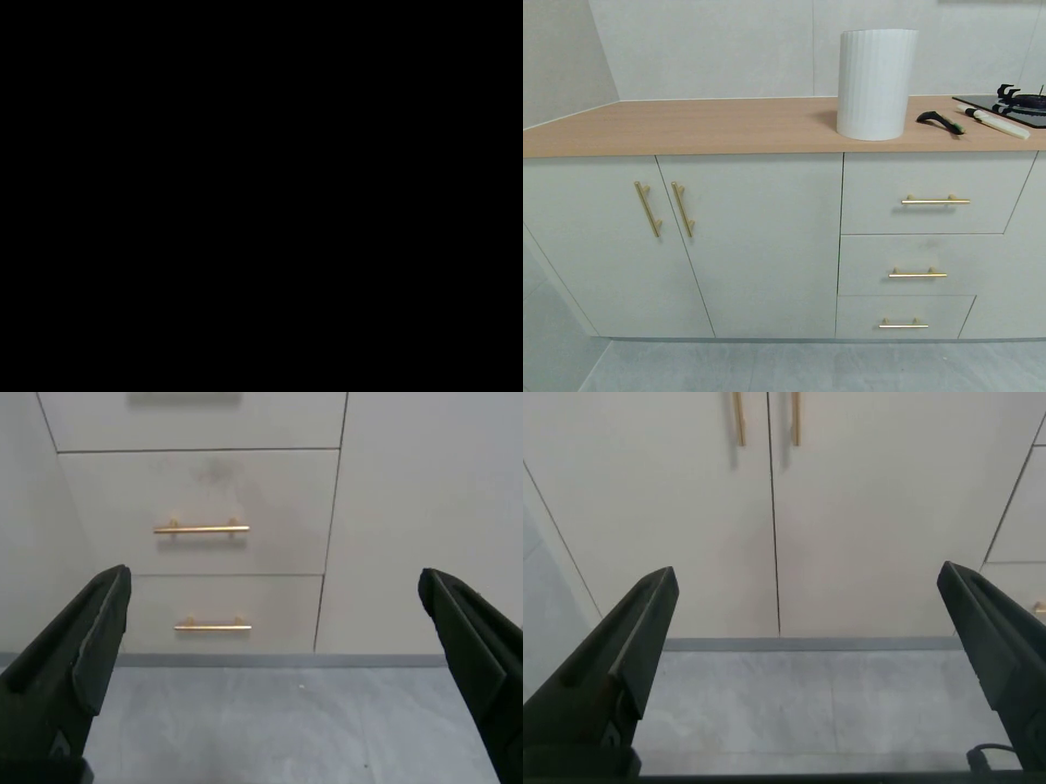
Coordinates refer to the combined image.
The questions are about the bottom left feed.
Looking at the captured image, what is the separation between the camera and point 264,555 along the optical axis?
0.653 meters

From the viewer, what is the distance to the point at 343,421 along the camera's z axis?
0.517 meters

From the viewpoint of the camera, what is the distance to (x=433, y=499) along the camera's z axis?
59.0 centimetres

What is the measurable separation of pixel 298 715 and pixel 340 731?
3.38 inches

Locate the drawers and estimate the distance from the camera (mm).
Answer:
(202, 526), 617 mm

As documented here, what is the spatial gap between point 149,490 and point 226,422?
158 millimetres

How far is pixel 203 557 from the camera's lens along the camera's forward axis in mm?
658

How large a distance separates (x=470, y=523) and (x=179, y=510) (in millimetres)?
464

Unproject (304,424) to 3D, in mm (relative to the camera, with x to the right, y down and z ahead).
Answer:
(58, -220, 515)

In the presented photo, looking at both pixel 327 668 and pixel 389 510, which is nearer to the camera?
pixel 389 510

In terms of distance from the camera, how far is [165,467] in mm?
553

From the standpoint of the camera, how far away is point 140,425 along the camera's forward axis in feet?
1.679

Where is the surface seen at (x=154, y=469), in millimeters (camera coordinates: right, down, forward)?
(-156, -173, 554)

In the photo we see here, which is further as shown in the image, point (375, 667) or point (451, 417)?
point (375, 667)

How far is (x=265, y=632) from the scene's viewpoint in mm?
784

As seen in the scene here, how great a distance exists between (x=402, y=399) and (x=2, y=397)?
0.514 metres

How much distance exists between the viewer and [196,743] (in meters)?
0.736
